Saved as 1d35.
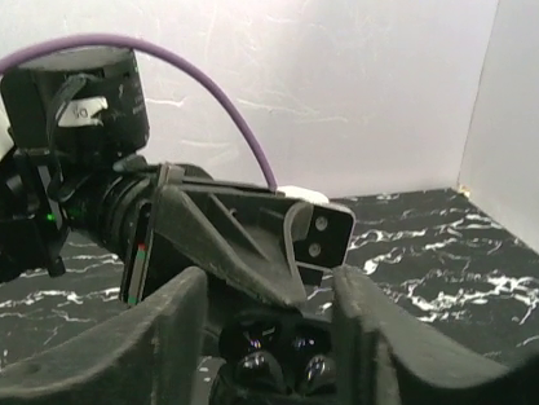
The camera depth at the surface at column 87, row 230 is 30.7 cm.
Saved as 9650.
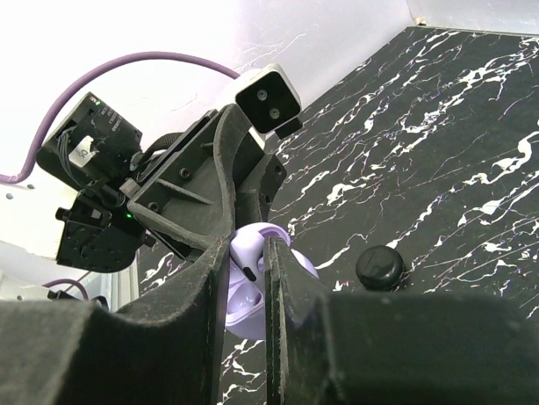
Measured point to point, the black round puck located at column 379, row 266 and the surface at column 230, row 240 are 23.8 cm apart.
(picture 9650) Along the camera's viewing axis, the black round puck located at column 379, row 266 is 35.4 cm out.
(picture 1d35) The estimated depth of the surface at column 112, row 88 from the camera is 26.8 cm.
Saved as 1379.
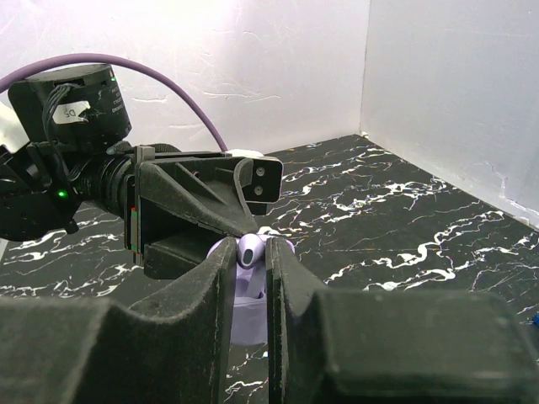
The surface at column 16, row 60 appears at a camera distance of 51.5 cm.
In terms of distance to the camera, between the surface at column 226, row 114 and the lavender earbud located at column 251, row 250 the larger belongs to the surface at column 226, row 114.
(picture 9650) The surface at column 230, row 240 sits 16.0 cm from the camera.
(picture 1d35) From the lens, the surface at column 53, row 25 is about 59.2 cm away.
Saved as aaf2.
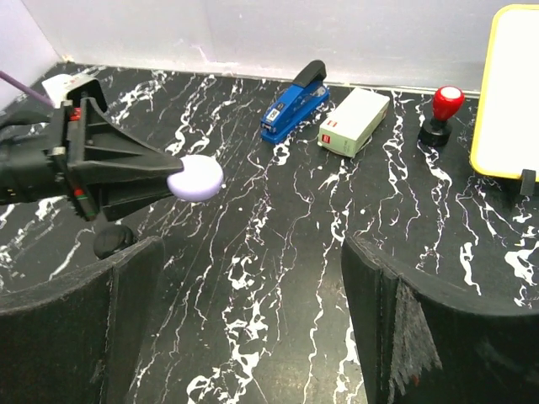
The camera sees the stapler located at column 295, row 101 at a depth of 49.5 cm.
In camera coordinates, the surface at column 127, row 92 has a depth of 62.6 cm.
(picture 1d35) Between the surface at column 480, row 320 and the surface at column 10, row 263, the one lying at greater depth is the surface at column 480, row 320.
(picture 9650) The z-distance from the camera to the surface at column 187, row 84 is 63.2 cm.
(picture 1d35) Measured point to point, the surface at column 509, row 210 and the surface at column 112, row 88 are 63.5 cm apart.
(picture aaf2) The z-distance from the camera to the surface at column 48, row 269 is 40.9 cm.
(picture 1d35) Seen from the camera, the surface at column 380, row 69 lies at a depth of 72.0 cm.
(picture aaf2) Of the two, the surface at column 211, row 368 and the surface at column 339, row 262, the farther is the surface at column 339, row 262.
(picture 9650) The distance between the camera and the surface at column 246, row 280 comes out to 15.9 cm.
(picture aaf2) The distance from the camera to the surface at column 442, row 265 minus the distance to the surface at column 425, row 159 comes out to -9.3 cm.
